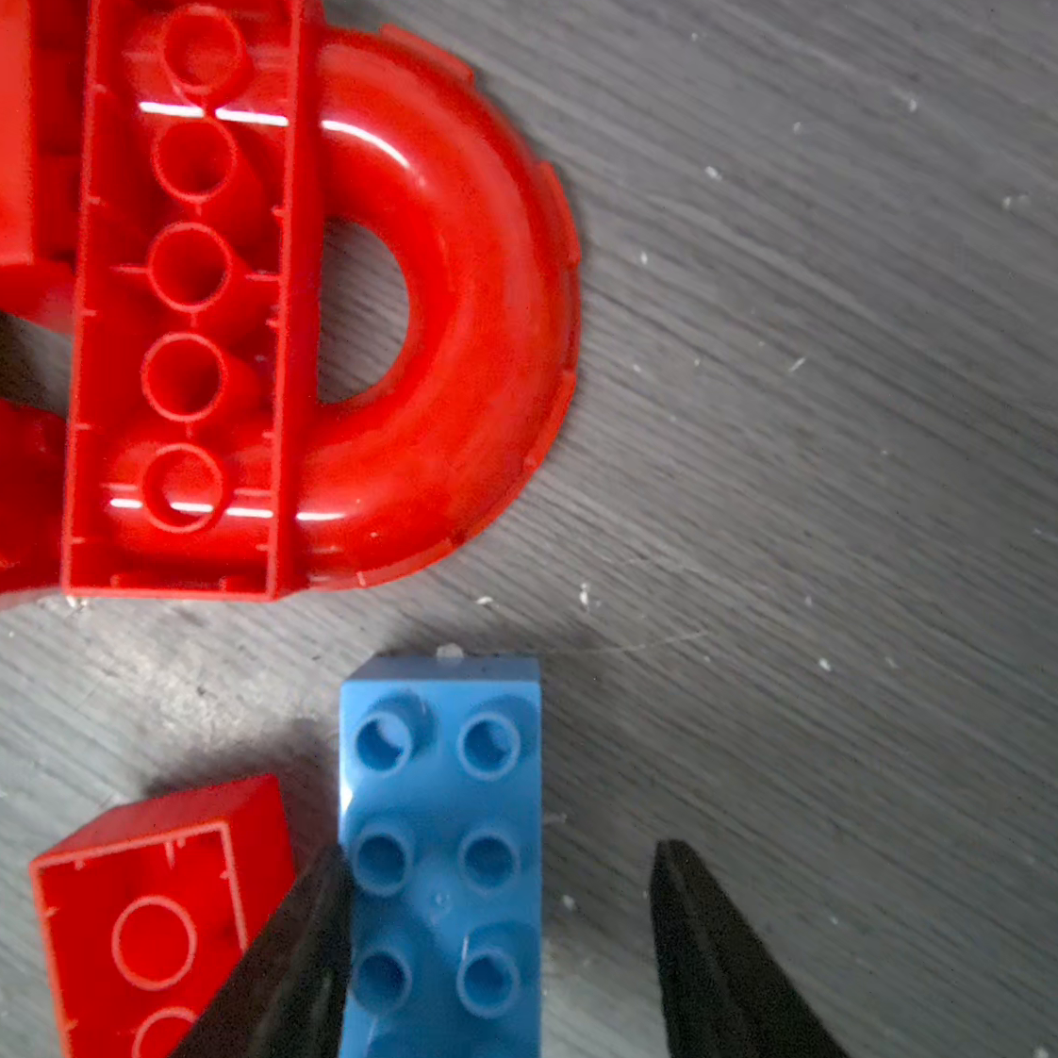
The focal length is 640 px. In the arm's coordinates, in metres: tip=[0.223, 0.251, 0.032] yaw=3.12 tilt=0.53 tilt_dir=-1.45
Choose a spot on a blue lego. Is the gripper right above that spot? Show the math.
Blue lego: at (438, 720)
Going straight down, the gripper lands at: (504, 872)
Error right in the image ≈ -0.009 m
Error up in the image ≈ 0.022 m
Image right, in the arm's axes = (cos(yaw), sin(yaw)) = (cos(3.12), sin(3.12)) = (-1.000, 0.022)
Image up, in the arm's axes = (-sin(yaw), cos(yaw)) = (-0.022, -1.000)
Move = error right * image right + error up * image up = -0.009 * (-1.000, 0.022) + 0.022 * (-0.022, -1.000) = (0.009, -0.022) m
New position = tip + move = (0.223, 0.251) + (0.009, -0.022) = (0.232, 0.229) m
Distance to move = sqrt(0.009^2 + (-0.022)^2) = 0.024 m
Lined up (within 0.02 m)? 0.024 >= 0.02, so no
